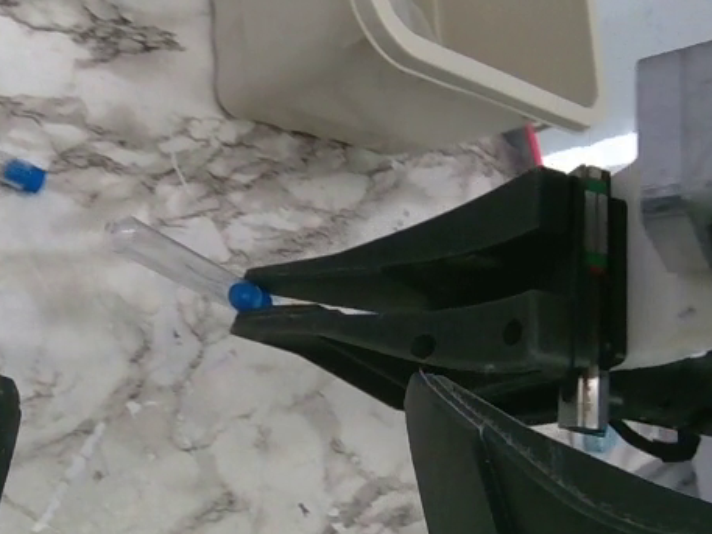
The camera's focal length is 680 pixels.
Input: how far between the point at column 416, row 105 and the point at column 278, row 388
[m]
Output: I'd say 0.181 m.
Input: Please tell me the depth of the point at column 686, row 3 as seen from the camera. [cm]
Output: The point at column 686, row 3 sits about 61.3 cm away.
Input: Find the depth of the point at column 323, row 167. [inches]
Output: About 18.2 in from the camera.
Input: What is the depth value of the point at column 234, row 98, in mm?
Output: It's roughly 390 mm from the lens.
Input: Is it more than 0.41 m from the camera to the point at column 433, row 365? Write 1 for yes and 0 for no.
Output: 0
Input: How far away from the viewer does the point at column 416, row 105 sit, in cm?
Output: Its depth is about 38.6 cm.
